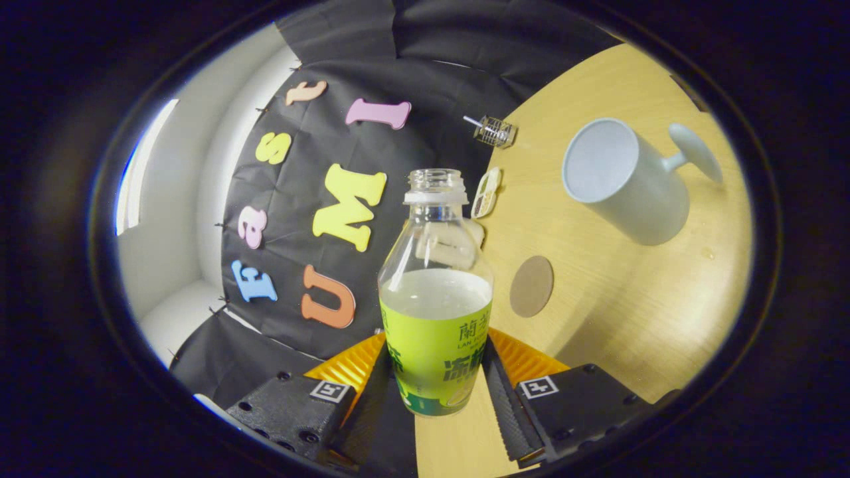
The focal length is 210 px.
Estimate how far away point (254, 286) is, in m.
0.82
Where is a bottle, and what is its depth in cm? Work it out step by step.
Location: (435, 276)
Opposite edges: (378, 292), (492, 292)
Size in pixels = 492 - 378 = 114 px
Physical size ≈ 5.4 cm
Depth = focal length × physical size / size in pixels = 210 × 5.4 / 114 = 9.9 cm
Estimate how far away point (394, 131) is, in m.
0.70
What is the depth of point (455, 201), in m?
0.10
